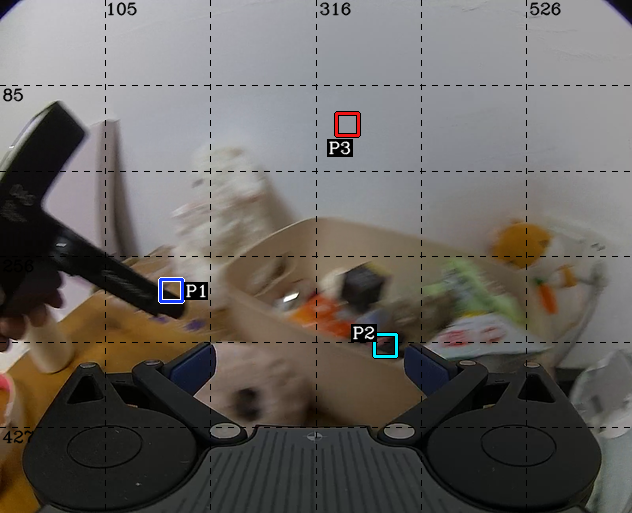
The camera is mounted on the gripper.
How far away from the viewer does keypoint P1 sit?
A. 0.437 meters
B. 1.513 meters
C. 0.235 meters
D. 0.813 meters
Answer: A. 0.437 meters
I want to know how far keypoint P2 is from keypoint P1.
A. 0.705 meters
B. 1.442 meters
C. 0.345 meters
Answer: C. 0.345 meters
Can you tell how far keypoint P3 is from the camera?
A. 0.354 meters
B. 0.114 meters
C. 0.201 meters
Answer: A. 0.354 meters
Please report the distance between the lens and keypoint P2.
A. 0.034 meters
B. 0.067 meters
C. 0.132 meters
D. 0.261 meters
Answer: D. 0.261 meters
